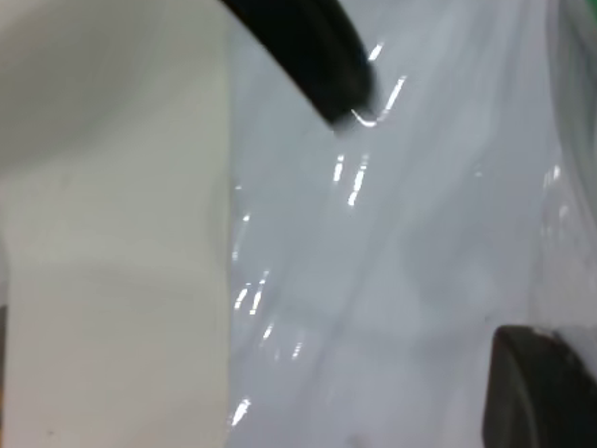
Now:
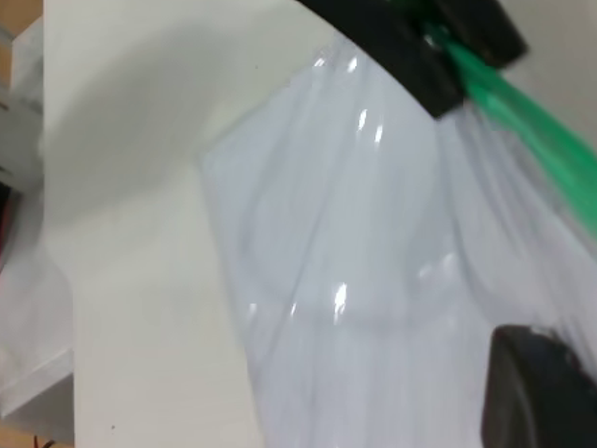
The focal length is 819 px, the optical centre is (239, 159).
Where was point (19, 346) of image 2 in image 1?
out of view
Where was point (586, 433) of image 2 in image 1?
on the gripper
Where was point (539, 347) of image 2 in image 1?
on the gripper
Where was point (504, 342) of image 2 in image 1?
on the gripper
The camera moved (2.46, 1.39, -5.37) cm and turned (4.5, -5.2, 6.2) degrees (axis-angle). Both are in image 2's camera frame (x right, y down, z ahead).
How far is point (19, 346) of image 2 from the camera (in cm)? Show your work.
In image 1: out of view, so can't triangulate
Depth ≈ 108.0 cm
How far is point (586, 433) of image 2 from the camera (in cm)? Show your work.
In image 1: it moves with the camera, so can't triangulate
Depth ≈ 9.7 cm
